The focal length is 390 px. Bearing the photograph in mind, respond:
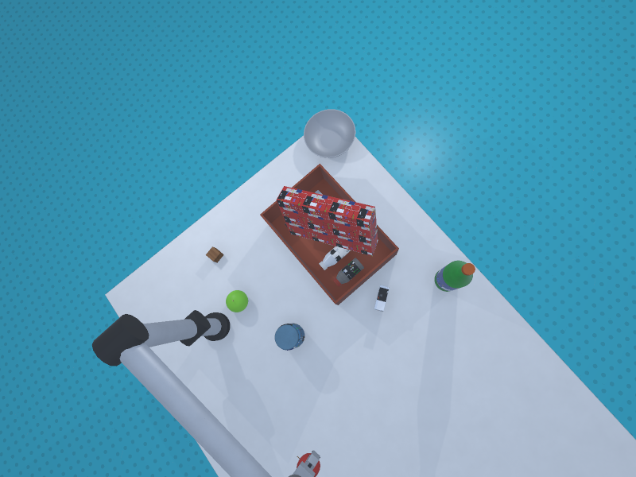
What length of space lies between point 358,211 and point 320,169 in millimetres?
305

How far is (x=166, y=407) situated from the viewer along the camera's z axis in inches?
31.04

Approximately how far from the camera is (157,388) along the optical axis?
782 mm

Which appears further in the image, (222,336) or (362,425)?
(222,336)

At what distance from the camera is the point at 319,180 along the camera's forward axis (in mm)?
1387

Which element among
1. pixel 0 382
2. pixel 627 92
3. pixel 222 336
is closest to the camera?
pixel 222 336

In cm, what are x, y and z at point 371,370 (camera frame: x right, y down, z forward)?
(17.2, 42.5, 125.1)

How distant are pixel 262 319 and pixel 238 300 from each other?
110 mm

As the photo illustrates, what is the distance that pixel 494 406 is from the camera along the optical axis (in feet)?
3.888

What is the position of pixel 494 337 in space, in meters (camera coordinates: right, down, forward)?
(0.555, 0.310, 1.223)

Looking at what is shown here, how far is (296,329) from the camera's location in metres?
1.204

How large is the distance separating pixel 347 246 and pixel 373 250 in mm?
82

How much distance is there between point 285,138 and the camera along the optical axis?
2.181m

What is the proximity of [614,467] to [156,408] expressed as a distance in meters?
1.890

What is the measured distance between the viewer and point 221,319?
1.311 metres

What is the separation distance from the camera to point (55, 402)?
2054 mm

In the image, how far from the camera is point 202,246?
141.0 cm

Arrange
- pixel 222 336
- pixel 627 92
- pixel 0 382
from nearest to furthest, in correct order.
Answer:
pixel 222 336, pixel 627 92, pixel 0 382

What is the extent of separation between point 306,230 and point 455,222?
1037mm

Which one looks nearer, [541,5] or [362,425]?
[362,425]

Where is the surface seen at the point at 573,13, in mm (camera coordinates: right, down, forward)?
(1380, -1217, 2105)

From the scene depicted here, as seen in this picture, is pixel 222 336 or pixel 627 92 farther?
pixel 627 92

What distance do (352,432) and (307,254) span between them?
0.586 metres
